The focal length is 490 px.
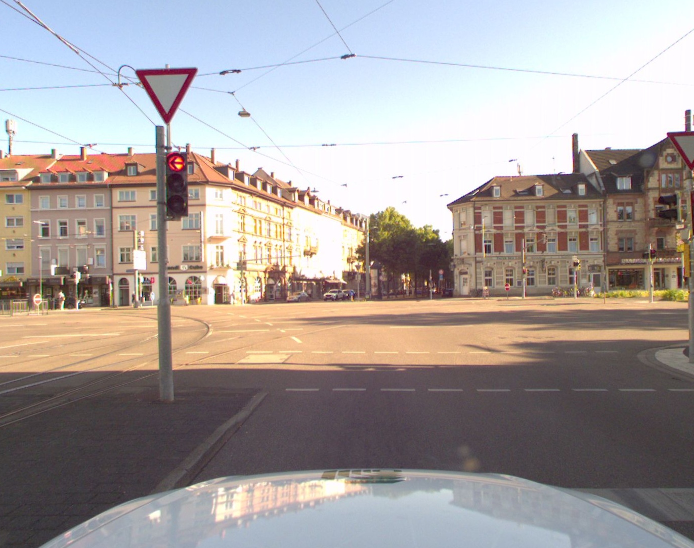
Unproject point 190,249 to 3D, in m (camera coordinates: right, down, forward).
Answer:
(-19.52, -2.97, 61.94)

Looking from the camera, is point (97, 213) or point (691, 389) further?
point (97, 213)

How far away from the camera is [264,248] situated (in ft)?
224

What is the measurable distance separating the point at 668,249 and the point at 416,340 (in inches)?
2162

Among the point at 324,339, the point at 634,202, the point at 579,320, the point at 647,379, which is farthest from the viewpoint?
the point at 634,202

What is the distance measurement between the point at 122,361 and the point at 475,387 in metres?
6.97

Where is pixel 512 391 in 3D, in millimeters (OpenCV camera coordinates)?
(2321, 1620, 6805)

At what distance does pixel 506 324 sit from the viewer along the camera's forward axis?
17.0m

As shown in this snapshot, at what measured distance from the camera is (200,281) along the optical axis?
209ft

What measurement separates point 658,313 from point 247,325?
56.9 feet

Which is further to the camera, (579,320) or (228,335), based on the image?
(579,320)

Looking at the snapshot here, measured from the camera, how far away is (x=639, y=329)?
48.5 ft

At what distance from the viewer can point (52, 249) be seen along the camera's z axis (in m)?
59.1

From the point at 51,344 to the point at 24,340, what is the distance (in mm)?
1875

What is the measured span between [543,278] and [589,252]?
240 inches

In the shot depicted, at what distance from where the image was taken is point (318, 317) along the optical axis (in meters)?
22.3

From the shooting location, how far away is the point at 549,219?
57.3m

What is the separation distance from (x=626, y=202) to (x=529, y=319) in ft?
153

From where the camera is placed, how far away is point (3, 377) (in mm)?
8277

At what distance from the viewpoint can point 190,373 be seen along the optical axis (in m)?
8.09

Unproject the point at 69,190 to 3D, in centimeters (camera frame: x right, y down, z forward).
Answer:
(-3301, -974, 5922)

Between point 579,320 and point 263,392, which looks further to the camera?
point 579,320

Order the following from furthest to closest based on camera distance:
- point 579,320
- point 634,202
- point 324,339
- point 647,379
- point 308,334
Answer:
point 634,202, point 579,320, point 308,334, point 324,339, point 647,379
